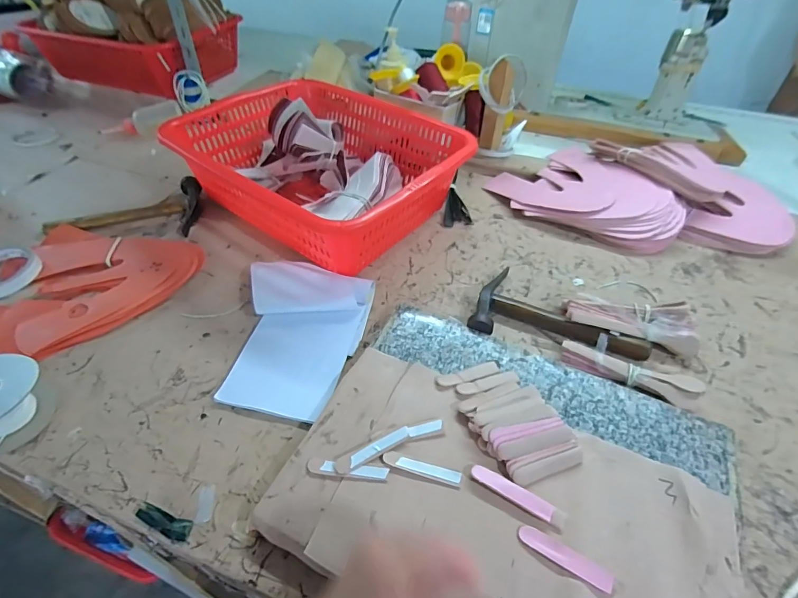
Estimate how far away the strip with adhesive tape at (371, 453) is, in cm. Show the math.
Edge pixels: (335, 470), (407, 429)
Physical size ≈ 8.2 cm
Apparent size = √((407 - 335)² + (470 - 429)²) = 83 px
Focal length ≈ 420 px
Distance = focal length · physical size / apparent size = 420 · 8.2 / 83 = 41.5 cm
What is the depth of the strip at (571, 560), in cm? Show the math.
Edge pixels: (518, 529), (613, 587)
Physical size ≈ 9.5 cm
Apparent size = √((613 - 518)² + (587 - 529)²) = 111 px
Distance = focal length · physical size / apparent size = 420 · 9.5 / 111 = 35.9 cm
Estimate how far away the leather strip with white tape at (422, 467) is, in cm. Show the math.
Edge pixels: (382, 456), (461, 480)
Physical size ≈ 8.0 cm
Apparent size = √((461 - 382)² + (480 - 456)²) = 83 px
Distance = focal length · physical size / apparent size = 420 · 8.0 / 83 = 40.5 cm
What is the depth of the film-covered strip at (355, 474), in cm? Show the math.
Edge pixels: (306, 465), (387, 475)
Physical size ≈ 7.9 cm
Apparent size = √((387 - 306)² + (475 - 465)²) = 82 px
Distance = focal length · physical size / apparent size = 420 · 7.9 / 82 = 40.5 cm
